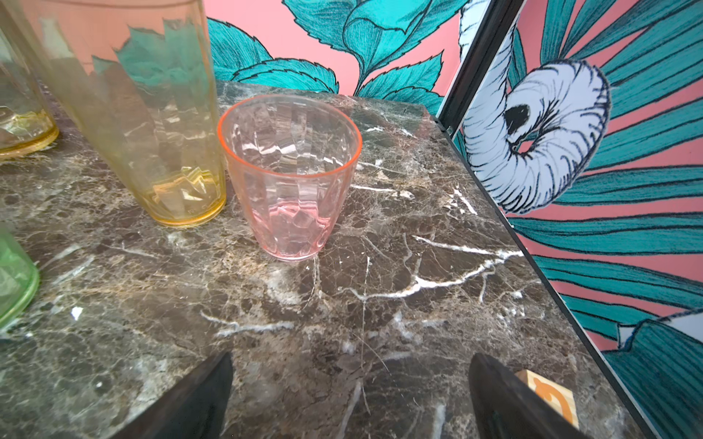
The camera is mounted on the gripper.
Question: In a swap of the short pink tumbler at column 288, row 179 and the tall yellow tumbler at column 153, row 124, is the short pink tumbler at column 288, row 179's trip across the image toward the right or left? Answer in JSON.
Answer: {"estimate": "left"}

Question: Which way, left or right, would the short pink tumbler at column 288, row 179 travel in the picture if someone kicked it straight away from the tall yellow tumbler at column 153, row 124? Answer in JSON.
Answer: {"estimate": "right"}

